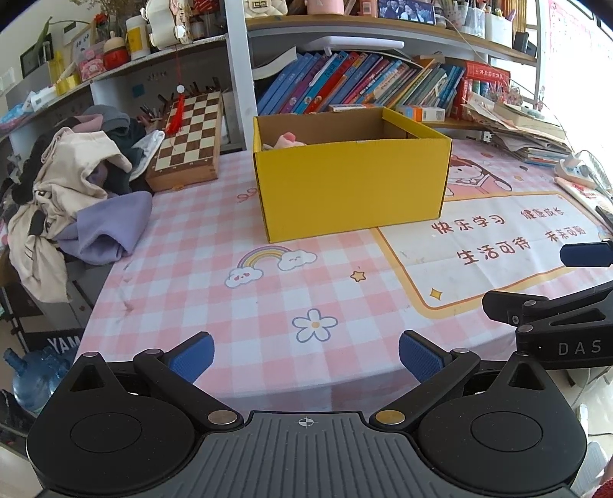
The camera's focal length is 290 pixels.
What's the range from the camera to the surface at column 195, row 358?
[a] 43 cm
[b] 12 cm
[c] 22 cm
[b] 12 cm
Tell me the distance between the surface at column 166, row 82 and the surface at column 195, row 358.
[a] 98 cm
[b] 65 cm
[a] 98 cm
Estimate how far from the lens the surface at column 210, row 297 is.
[a] 15 cm
[b] 7 cm
[c] 4 cm
[d] 29 cm
[d] 29 cm
How far away from the viewer does the surface at column 151, row 251 sit?
[a] 36 cm
[b] 11 cm
[c] 17 cm
[d] 25 cm
[a] 36 cm
Which has more distance from the camera: the surface at column 525, row 125 or the surface at column 194, row 238?
[a] the surface at column 525, row 125
[b] the surface at column 194, row 238
[a] the surface at column 525, row 125
quick check: the surface at column 354, row 46 or the surface at column 166, row 82 closer to cam?
[a] the surface at column 354, row 46
[b] the surface at column 166, row 82
[a] the surface at column 354, row 46
how far apart the surface at column 151, row 251 and the surface at column 525, row 125
[a] 48 cm
[b] 89 cm
[b] 89 cm
